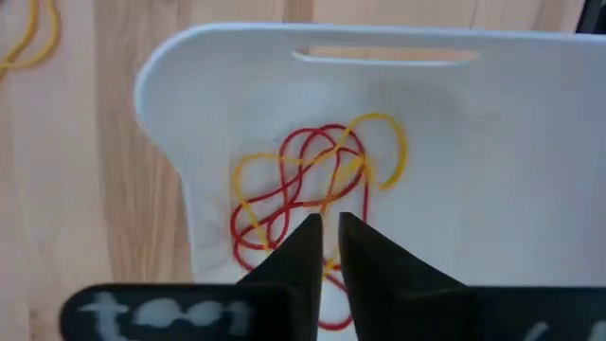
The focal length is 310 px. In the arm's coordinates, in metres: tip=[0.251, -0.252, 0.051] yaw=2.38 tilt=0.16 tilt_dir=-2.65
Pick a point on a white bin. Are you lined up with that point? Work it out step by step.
White bin: at (493, 208)
Spot straight below the gripper: (319, 190)
Error right in the image ≈ 0.095 m
Error up in the image ≈ -0.011 m
Image right, in the arm's axes = (cos(yaw), sin(yaw)) = (cos(2.38), sin(2.38)) = (-0.724, 0.690)
Image up, in the arm's axes = (-sin(yaw), cos(yaw)) = (-0.690, -0.724)
Move = error right × image right + error up × image up = 0.095 × (-0.724, 0.690) + (-0.011) × (-0.690, -0.724) = (-0.061, 0.074) m
Goal = tip + move = (0.251, -0.252) + (-0.061, 0.074) = (0.190, -0.178) m
Length of the move = √((-0.061)² + 0.074²) = 0.096 m
Lined up (within 0.02 m)? 0.096 ≥ 0.02, so no
